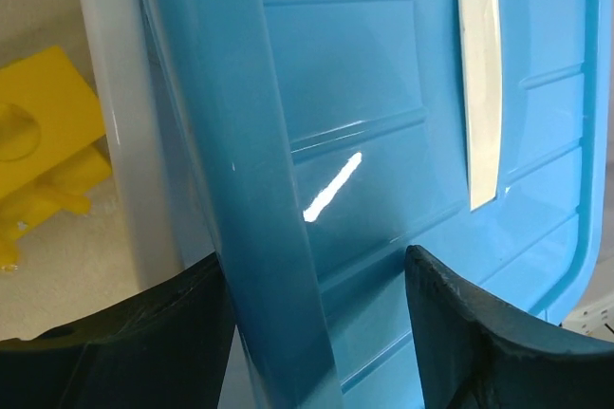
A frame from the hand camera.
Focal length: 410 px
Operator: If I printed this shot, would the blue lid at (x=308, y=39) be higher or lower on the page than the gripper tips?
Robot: Higher.
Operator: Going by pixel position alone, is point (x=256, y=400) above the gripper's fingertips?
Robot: Nope.
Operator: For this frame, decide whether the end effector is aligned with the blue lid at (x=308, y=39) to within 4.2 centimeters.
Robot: Nope.
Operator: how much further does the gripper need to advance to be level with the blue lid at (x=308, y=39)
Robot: Approximately 28 millimeters.
